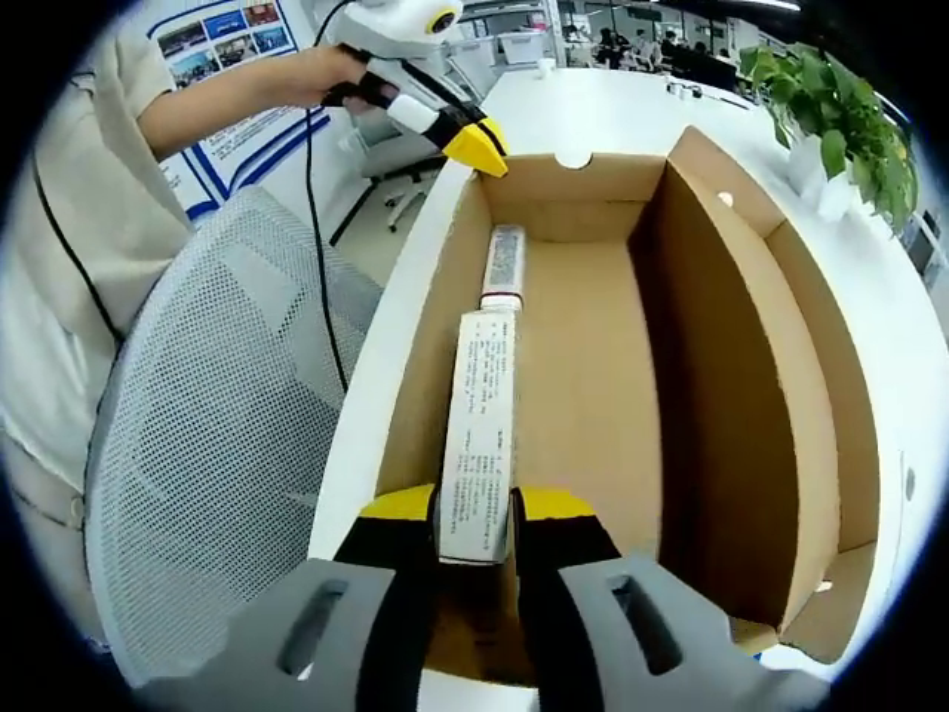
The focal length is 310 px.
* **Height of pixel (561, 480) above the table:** 0 millimeters
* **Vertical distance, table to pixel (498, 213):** 41 millimeters
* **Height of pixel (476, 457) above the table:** 67 millimeters
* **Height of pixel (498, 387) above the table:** 67 millimeters
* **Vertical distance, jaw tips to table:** 48 millimeters
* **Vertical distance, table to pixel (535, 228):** 22 millimeters
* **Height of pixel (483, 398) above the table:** 67 millimeters
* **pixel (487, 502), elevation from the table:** 67 millimeters
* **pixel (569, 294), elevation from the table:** 0 millimeters
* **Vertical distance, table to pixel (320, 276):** 47 millimeters
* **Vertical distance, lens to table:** 185 millimeters
